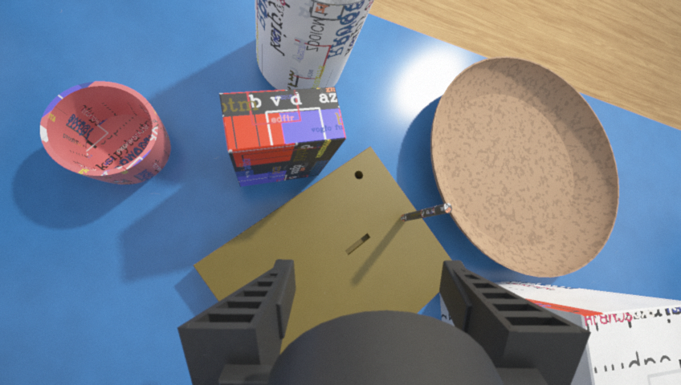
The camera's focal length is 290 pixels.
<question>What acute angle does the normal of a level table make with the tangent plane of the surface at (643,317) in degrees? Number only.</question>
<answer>90</answer>
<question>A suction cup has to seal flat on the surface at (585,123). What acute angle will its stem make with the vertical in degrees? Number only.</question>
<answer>50</answer>
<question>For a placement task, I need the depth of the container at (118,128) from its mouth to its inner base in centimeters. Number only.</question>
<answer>3.5</answer>
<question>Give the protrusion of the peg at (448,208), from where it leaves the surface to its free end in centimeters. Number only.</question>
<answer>5.9</answer>
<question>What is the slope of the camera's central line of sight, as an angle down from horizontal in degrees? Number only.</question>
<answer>72</answer>
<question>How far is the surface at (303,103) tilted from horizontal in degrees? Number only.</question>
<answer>0</answer>
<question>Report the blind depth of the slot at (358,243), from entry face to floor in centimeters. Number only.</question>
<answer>0.5</answer>
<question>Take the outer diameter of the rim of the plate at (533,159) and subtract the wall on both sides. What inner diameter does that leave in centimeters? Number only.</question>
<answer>20.7</answer>
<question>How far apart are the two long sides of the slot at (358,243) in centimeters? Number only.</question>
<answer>0.4</answer>
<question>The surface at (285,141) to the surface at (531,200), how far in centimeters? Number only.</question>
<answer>26.1</answer>
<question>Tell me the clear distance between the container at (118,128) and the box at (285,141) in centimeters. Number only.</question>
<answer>4.2</answer>
